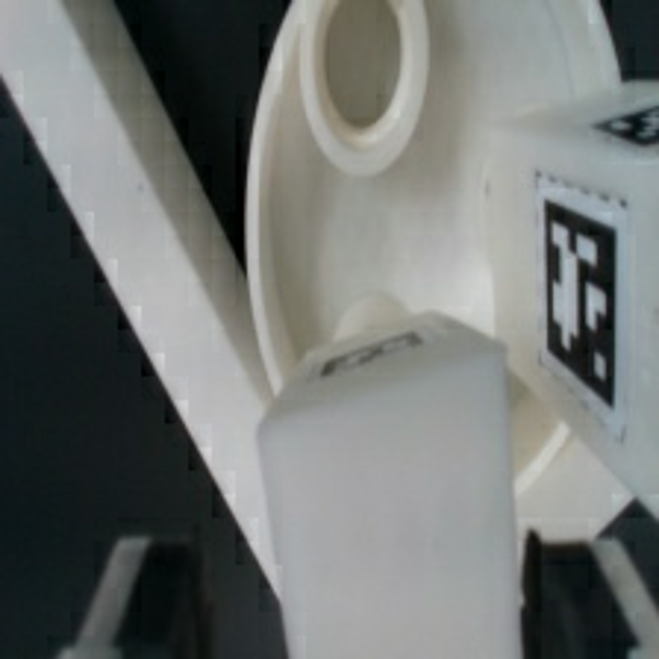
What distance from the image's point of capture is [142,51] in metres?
0.146

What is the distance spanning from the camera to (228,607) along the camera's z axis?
0.604 ft

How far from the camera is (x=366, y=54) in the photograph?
0.455ft

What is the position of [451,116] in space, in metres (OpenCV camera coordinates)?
(0.035, -0.035, 0.139)

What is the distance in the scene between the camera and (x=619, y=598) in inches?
2.78

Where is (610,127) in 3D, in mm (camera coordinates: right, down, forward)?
(54, -22, 91)

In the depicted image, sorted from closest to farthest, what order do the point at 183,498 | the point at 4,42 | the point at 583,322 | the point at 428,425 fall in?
the point at 428,425
the point at 583,322
the point at 4,42
the point at 183,498

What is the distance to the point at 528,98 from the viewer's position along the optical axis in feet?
0.443

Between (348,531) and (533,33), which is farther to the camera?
(533,33)

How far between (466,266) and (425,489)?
0.089 metres

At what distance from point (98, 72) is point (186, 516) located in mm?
96

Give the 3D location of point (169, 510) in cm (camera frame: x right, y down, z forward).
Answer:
(-6.2, 4.0, 17.6)

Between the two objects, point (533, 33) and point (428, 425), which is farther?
point (533, 33)

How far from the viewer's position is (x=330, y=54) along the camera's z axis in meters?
0.139

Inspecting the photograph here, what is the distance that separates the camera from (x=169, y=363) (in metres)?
0.132

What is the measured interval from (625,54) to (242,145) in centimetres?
12.0

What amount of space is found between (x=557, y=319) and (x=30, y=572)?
0.194 meters

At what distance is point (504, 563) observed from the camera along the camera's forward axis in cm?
6.7

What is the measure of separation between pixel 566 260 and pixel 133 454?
0.485 feet

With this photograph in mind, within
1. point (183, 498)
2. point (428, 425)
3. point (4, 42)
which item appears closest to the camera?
point (428, 425)

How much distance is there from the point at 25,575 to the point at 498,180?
0.191 m

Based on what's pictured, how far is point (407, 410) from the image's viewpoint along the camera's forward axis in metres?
0.064
